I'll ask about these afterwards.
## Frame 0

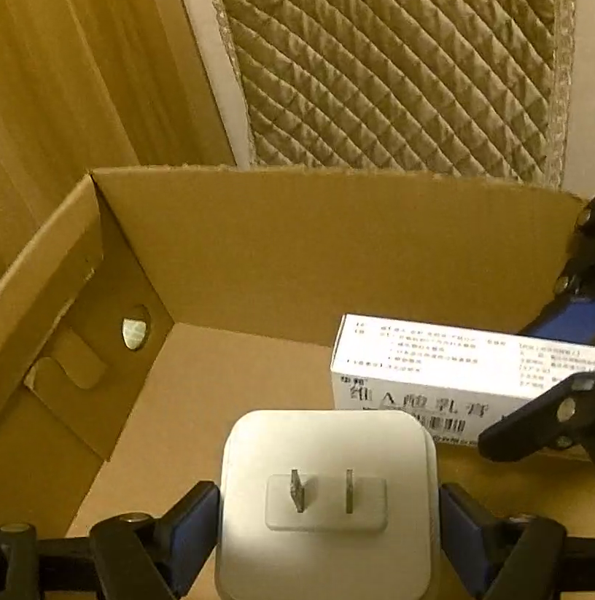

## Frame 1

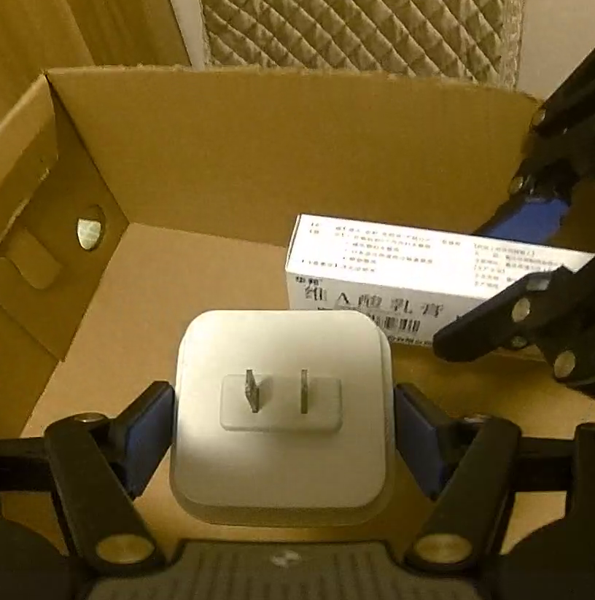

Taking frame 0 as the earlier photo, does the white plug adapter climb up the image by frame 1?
yes
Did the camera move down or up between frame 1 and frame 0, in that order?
up
